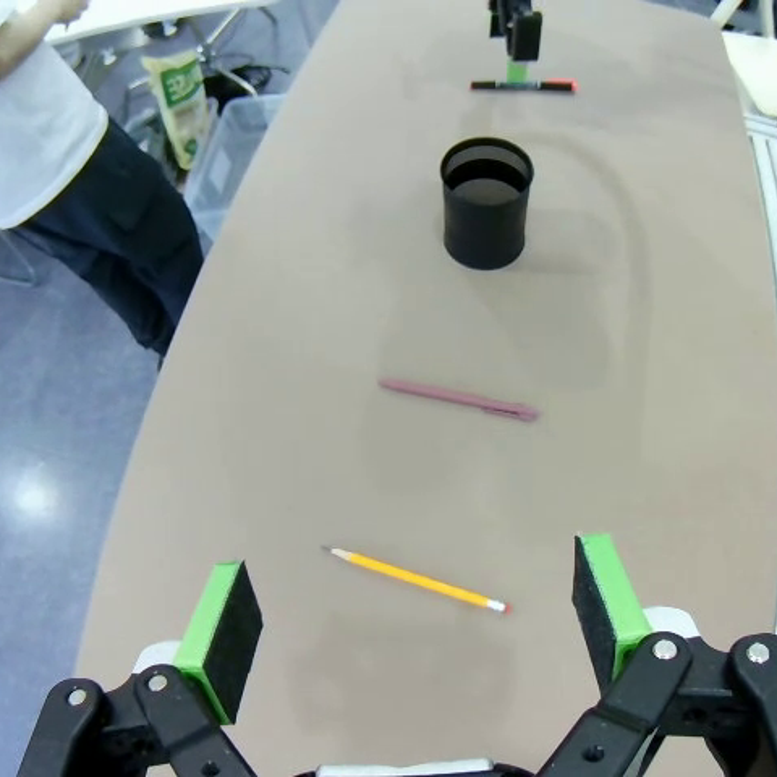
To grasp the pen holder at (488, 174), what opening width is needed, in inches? 2.8 inches
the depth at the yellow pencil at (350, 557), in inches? 18.4 inches
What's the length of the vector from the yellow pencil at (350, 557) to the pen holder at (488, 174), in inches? 14.4 inches
